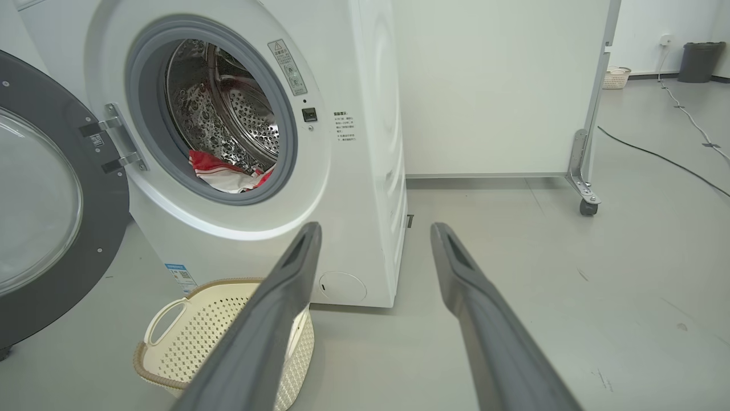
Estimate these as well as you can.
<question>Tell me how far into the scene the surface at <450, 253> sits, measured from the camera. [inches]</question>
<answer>3.5 inches</answer>
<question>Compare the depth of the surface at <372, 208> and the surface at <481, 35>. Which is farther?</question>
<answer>The surface at <481, 35></answer>
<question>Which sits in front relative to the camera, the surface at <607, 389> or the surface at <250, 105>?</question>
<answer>The surface at <607, 389></answer>
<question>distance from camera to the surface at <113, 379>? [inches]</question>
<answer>22.2 inches</answer>
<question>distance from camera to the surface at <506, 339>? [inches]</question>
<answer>2.4 inches</answer>
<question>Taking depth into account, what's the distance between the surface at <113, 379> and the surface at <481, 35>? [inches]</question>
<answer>48.7 inches</answer>
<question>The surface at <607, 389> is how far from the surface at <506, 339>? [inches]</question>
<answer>23.6 inches</answer>
